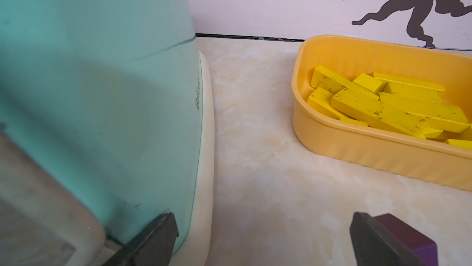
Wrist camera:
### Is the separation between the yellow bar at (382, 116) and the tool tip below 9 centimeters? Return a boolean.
False

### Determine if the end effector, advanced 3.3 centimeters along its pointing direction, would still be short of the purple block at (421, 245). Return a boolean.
False

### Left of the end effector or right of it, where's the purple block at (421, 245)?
I'm going with right.

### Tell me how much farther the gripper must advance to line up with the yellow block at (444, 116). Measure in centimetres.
13.4 centimeters from the fingertips.

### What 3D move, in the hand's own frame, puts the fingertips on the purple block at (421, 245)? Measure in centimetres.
Go 11.6 centimeters right, 5.3 centimeters down and 2.3 centimeters forward.

